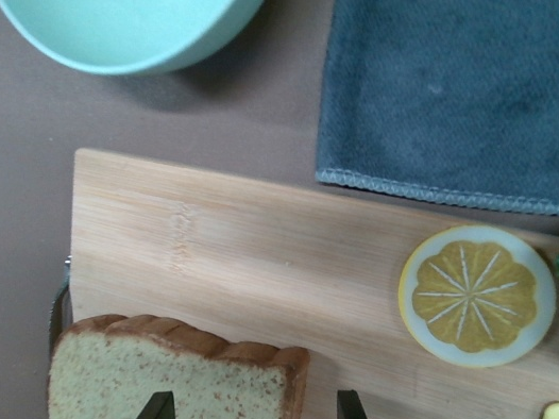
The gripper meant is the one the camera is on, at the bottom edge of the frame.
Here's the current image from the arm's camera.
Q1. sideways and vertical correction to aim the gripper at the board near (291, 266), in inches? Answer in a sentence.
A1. Shift 1in right and 2in up.

